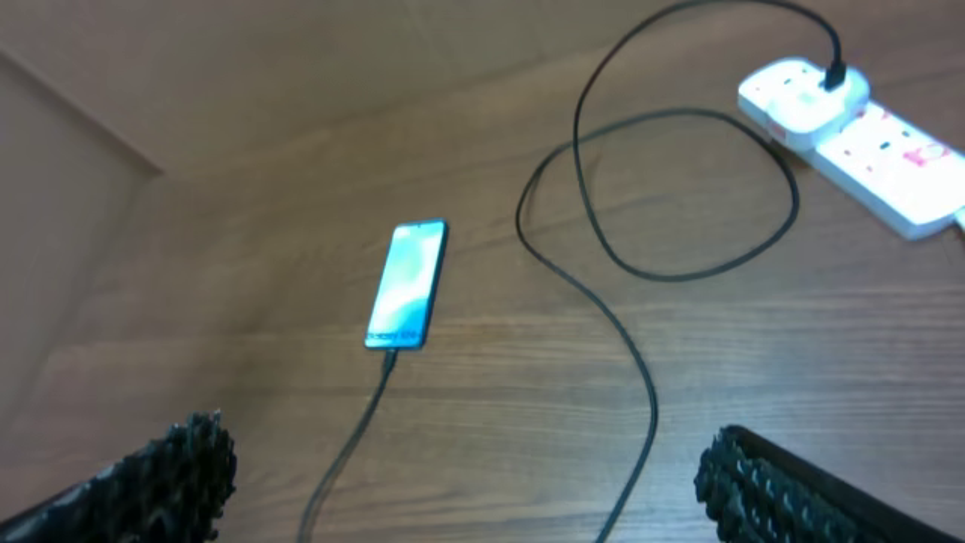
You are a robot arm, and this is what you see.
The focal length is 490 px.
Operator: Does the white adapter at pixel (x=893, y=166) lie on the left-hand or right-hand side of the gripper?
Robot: That's right.
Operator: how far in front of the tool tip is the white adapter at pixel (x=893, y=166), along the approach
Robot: Estimated 12.0 in.
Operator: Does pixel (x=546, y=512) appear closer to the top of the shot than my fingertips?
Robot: No.
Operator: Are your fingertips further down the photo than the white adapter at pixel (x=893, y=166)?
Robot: Yes.
